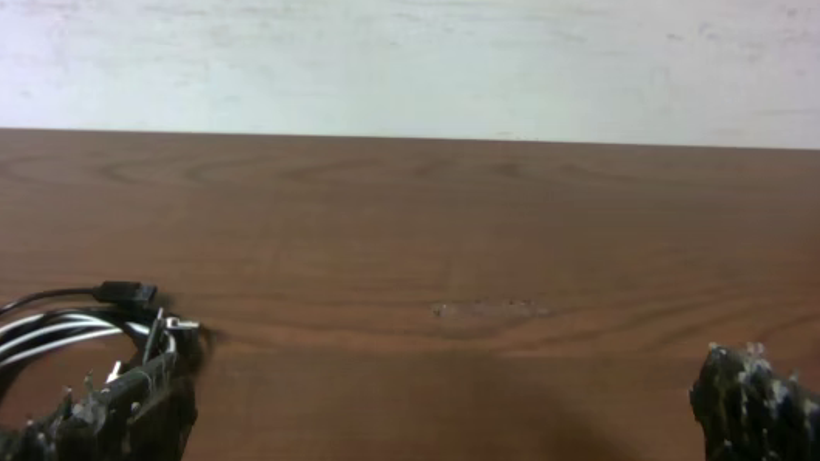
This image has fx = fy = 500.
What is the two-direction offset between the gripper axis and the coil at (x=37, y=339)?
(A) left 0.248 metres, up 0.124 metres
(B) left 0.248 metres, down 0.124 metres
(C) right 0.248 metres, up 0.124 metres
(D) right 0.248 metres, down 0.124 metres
B
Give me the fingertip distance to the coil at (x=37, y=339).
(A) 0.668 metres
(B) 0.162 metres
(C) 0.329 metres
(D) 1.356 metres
C
